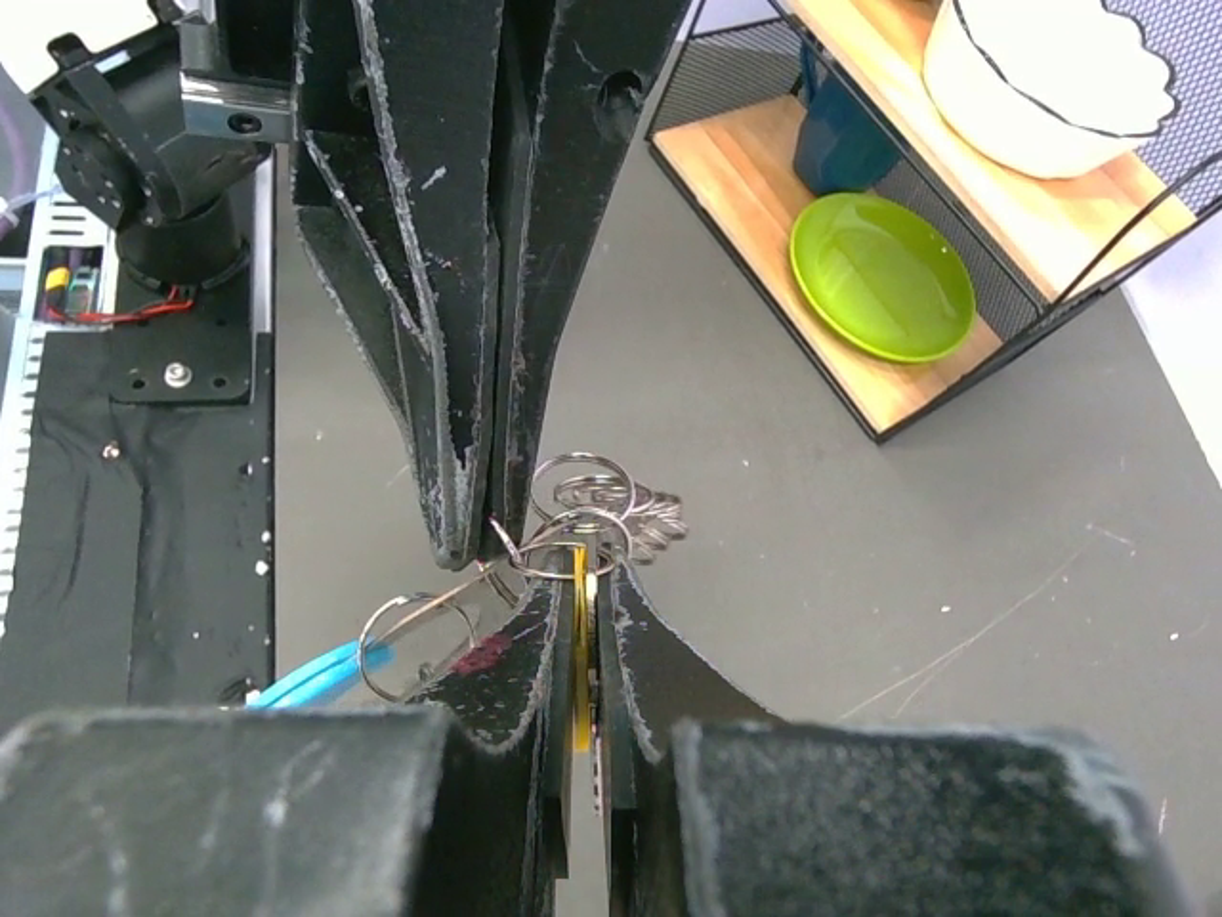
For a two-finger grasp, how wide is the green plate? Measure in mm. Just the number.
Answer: 150
